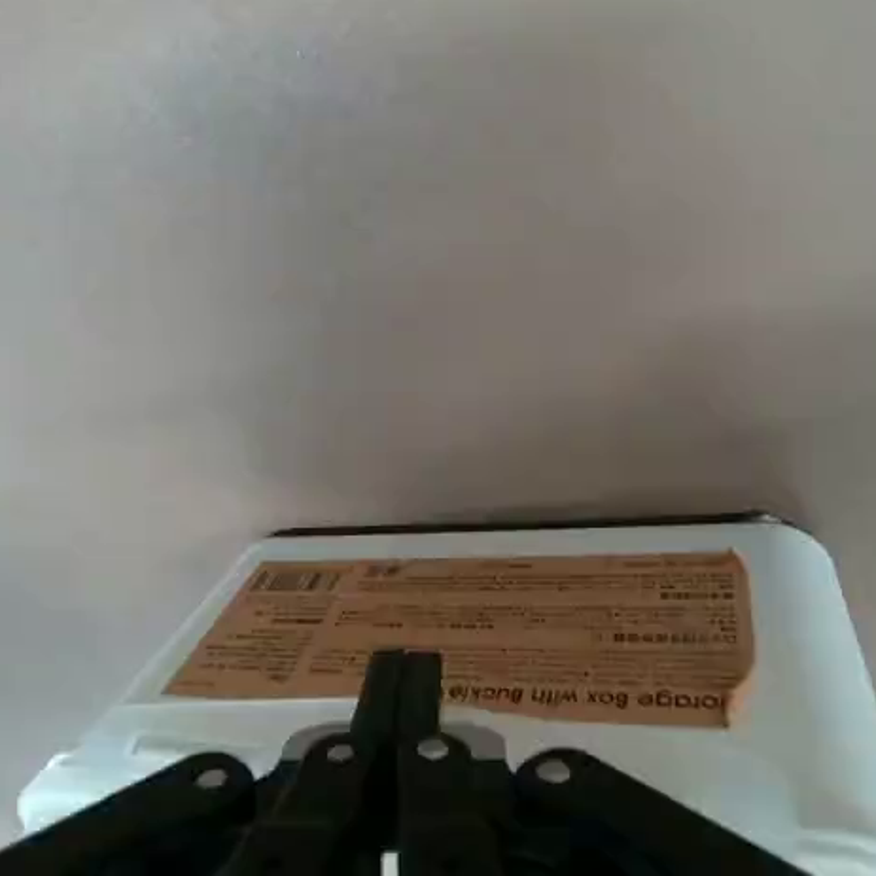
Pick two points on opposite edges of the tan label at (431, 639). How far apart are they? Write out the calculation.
Real span ≈ 15.2 cm
Edges: (203, 639), (752, 639)
Apparent span = 752 − 203 = 549 px
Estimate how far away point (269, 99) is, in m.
0.19
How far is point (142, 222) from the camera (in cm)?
22.2
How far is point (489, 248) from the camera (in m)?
0.20
